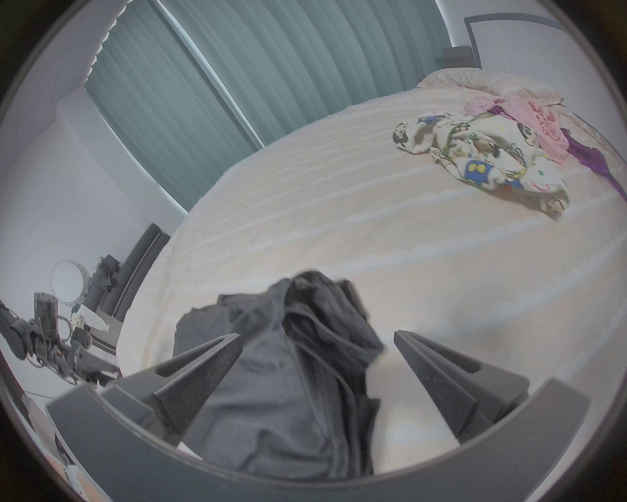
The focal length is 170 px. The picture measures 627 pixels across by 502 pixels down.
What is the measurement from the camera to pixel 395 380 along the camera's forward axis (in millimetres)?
104

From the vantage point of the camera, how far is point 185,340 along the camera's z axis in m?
0.20

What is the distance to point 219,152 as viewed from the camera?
55.30 inches

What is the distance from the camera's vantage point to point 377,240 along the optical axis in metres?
0.19

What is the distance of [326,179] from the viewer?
33.5cm

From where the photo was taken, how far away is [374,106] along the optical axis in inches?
24.23

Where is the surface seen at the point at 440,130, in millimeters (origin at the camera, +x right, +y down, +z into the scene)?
(206, -194, 195)

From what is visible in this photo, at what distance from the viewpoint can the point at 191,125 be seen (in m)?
1.15

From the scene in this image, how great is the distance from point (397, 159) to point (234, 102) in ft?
4.99

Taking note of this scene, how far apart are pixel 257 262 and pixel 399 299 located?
214 mm

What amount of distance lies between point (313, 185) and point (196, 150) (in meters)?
1.82

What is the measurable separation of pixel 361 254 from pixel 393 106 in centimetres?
72.0

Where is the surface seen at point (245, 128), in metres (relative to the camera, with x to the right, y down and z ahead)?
(-0.592, -1.075, 1.214)

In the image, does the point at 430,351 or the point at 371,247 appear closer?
the point at 430,351

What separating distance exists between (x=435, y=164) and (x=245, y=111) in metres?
1.55

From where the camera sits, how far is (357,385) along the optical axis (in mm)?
109

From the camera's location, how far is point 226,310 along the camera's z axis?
18.7 centimetres

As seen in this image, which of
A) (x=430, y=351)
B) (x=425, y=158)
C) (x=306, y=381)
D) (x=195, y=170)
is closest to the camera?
(x=430, y=351)

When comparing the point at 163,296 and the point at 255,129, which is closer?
the point at 163,296

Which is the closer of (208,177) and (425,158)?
(425,158)

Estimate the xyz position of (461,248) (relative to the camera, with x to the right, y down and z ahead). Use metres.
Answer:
(0.149, -0.003, 0.135)

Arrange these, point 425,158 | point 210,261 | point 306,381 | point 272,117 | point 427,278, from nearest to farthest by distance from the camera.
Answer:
point 306,381
point 427,278
point 425,158
point 210,261
point 272,117

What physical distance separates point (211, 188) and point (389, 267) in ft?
4.17
